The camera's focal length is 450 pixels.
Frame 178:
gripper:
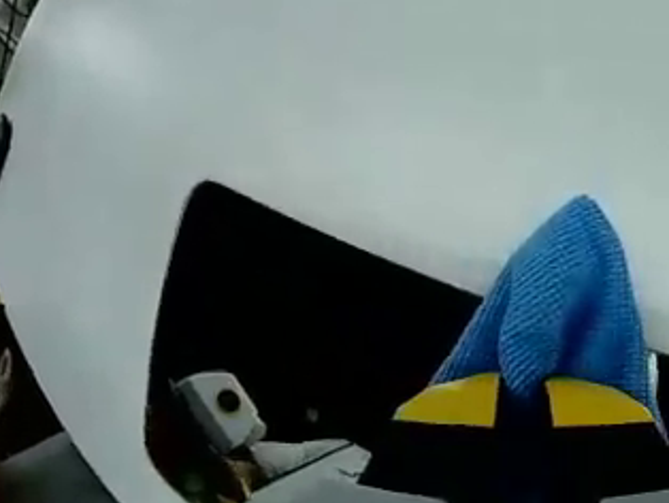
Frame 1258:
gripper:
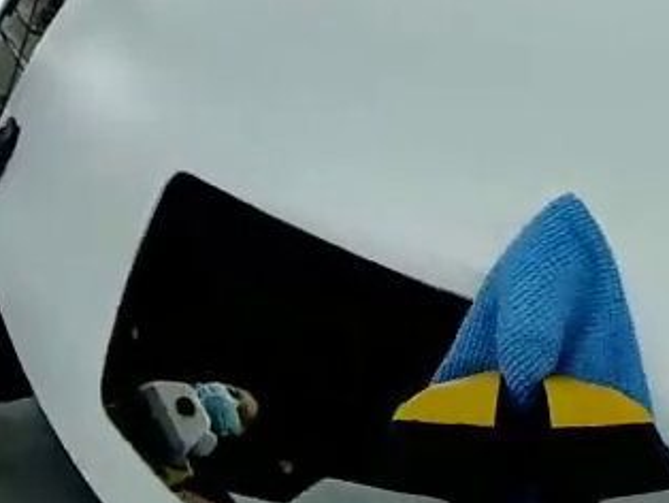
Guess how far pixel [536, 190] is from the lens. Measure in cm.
Approximately 15.8 cm.
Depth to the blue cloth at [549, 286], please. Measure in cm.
Approximately 9.9 cm.
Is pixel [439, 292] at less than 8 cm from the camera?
No.
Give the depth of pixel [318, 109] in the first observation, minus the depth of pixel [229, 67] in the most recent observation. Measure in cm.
-8.9 cm.
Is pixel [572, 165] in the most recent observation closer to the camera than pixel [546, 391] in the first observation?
No.
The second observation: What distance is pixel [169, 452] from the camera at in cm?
Approximately 21.4 cm.
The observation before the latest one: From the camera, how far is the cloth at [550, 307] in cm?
Approximately 9.9 cm.
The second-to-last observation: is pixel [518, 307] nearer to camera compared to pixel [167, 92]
Yes.
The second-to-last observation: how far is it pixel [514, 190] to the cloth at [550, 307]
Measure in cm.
Approximately 5.2 cm.
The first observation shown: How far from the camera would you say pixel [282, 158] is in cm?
Approximately 18.8 cm.
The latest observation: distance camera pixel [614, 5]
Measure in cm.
Approximately 16.0 cm.
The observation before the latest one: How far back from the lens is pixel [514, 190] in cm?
Approximately 13.8 cm.
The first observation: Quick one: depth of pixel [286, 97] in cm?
Approximately 19.3 cm.
